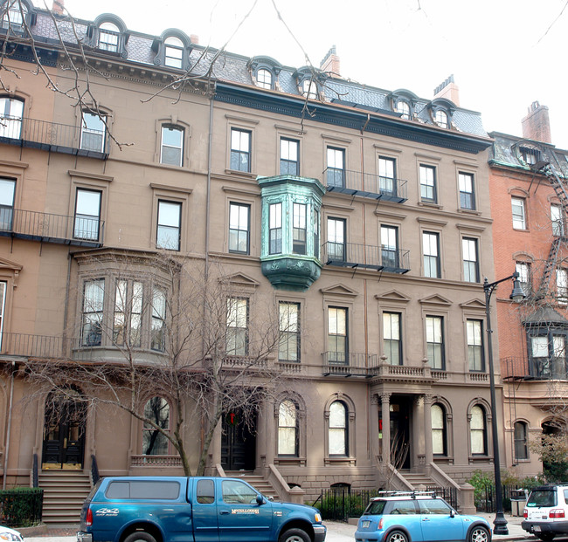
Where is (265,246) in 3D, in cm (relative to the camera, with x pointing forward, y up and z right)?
(2808, 104, -80)

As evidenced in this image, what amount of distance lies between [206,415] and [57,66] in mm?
14977

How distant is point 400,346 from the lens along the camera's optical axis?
98.6ft

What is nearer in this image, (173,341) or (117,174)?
(173,341)

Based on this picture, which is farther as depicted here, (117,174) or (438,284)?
(438,284)

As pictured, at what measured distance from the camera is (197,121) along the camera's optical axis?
28.4m

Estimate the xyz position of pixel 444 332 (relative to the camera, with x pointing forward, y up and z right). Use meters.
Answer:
(30.91, -2.91, 7.52)

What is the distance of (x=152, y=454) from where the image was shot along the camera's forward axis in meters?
24.5

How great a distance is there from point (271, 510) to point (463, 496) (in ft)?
40.4

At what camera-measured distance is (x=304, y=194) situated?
2834cm

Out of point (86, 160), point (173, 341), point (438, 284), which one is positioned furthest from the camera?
point (438, 284)

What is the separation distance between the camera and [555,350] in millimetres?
31562

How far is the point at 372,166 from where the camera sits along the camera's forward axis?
3147 cm

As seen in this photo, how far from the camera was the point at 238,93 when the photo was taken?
1149 inches

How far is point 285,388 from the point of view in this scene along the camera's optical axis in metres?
26.2

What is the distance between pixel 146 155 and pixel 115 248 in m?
4.74

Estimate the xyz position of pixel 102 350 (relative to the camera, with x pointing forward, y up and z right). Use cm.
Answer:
(2373, -287, -653)

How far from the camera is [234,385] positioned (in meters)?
21.9

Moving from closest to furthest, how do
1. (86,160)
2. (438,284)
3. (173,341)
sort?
(173,341) < (86,160) < (438,284)

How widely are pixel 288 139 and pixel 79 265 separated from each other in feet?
36.6

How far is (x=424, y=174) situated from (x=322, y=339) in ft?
34.3

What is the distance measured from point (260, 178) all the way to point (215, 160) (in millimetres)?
2106
